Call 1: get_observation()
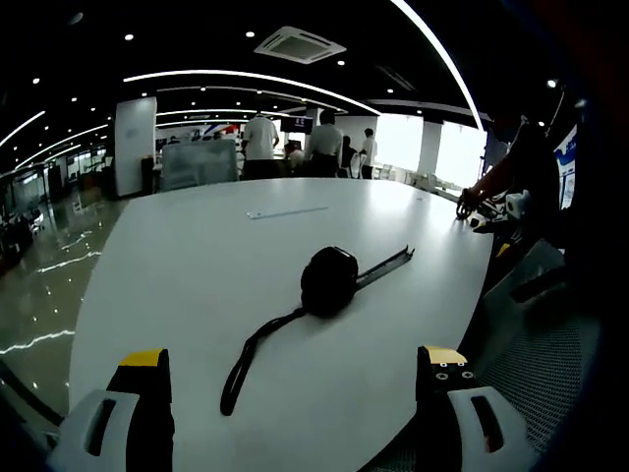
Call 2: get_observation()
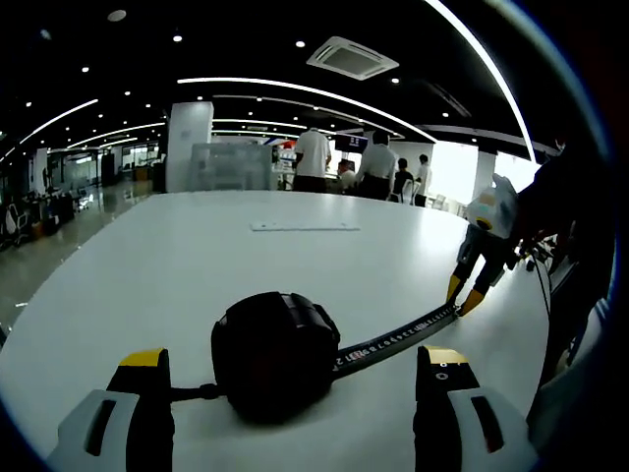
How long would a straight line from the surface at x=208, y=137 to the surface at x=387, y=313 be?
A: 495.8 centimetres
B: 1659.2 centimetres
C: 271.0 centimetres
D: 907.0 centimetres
A
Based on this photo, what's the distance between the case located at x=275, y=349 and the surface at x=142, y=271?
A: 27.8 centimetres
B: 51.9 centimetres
A
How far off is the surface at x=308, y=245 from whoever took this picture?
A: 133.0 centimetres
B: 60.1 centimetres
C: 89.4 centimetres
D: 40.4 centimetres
D
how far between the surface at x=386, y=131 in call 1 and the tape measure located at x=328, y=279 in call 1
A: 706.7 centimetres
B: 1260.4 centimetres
A
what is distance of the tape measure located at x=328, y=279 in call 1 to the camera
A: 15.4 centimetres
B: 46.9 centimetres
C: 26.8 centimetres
C
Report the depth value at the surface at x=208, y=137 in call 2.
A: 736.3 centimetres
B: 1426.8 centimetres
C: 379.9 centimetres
C
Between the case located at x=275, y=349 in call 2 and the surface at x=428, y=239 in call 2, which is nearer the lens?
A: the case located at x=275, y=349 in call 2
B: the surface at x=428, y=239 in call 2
A
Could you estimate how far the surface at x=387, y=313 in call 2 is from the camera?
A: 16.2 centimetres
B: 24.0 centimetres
B
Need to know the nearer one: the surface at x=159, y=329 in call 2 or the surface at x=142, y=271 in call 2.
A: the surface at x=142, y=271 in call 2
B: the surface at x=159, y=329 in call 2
B
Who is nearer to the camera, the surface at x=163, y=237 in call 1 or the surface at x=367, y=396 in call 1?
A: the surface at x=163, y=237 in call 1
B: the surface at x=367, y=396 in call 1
B
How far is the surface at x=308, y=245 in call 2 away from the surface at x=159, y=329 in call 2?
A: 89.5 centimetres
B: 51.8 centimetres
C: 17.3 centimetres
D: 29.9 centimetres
D
